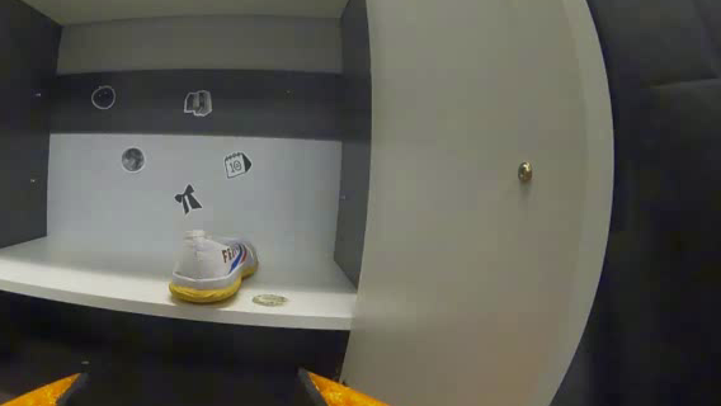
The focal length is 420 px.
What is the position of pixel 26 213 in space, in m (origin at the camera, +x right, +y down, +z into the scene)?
(-0.489, 0.017, 0.450)

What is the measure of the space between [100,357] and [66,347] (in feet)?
0.222

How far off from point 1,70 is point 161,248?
39.7cm

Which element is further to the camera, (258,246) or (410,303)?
(258,246)

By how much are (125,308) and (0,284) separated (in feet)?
0.491

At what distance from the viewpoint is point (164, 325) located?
1.818 ft

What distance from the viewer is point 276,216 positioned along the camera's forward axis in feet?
2.033

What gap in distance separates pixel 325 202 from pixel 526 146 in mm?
495

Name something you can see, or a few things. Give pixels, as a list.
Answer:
- cabinet [168,283]

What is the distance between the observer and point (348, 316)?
375 millimetres

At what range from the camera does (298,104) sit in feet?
2.012

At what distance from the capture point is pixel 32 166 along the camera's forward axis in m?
0.460

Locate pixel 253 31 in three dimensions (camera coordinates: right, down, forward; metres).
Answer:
(-0.150, -0.316, 0.586)

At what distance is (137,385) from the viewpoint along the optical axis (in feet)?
1.416

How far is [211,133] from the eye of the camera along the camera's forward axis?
582 millimetres

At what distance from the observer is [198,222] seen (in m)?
0.589

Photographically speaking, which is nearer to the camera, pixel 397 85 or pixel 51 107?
pixel 397 85

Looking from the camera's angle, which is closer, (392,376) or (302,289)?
(392,376)
